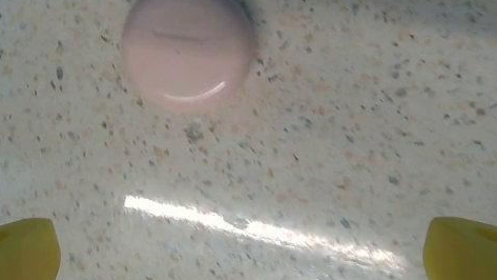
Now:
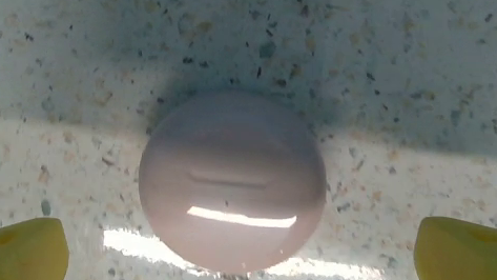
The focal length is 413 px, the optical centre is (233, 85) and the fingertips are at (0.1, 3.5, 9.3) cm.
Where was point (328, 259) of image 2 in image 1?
[261, 119]
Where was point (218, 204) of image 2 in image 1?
[171, 52]
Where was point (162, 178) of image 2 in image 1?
[135, 34]
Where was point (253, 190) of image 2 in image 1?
[196, 42]
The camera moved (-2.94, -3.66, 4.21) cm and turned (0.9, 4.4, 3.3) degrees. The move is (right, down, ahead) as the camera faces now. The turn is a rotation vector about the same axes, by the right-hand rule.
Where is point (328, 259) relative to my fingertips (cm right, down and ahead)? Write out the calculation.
Same point in image 1: (261, 119)
Lens distortion: small
Corrected for the turn = (261, 119) rotated by (-0.9, -4.4, -3.3) degrees = (231, 125)
Parallax in y = 125 − 259 = -134 px
Pixels from centre = 125 − 85 = 40 px
Depth = (focal length × move down − pixels from centre × move ahead) ÷ parallax = (413 × (-3.66) − 40 × 4.21) ÷ (-134) = (-1511.58 − 168.4) ÷ (-134) = -1679.98 ÷ (-134) = 12.5 cm
Right of the camera = (x − centre x) × depth ÷ focal length = (328 − 233) × 12.5 ÷ 413 = 2.9 cm
Down from the camera = (y − centre y) × depth ÷ focal length = (259 − 85) × 12.5 ÷ 413 = 5.3 cm
Offset = (right, down, depth) − fingertips = (2.9, 5.3, 12.5) − (0.1, 3.5, 9.3) = (2.8, 1.8, 3.2) cm
Would the fingertips close on that exact spot? no
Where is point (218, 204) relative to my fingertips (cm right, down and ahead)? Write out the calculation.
Same point in image 1: (171, 52)
Lens distortion: small
Corrected for the turn = (171, 52) rotated by (-0.9, -4.4, -3.3) degrees = (137, 63)
Parallax in y = 63 − 204 = -141 px
Pixels from centre = 63 − 85 = -22 px
Depth = (focal length × move down − pixels from centre × move ahead) ÷ parallax = (413 × (-3.66) − (-22) × 4.21) ÷ (-141) = (-1511.58 − (-92.62)) ÷ (-141) = -1418.96 ÷ (-141) = 10.1 cm
Right of the camera = (x − centre x) × depth ÷ focal length = (218 − 233) × 10.1 ÷ 413 = -0.4 cm
Down from the camera = (y − centre y) × depth ÷ focal length = (204 − 85) × 10.1 ÷ 413 = 2.9 cm
Offset = (right, down, depth) − fingertips = (-0.4, 2.9, 10.1) − (0.1, 3.5, 9.3) = (-0.5, -0.6, 0.8) cm
Would the fingertips close on that exact spot? maybe
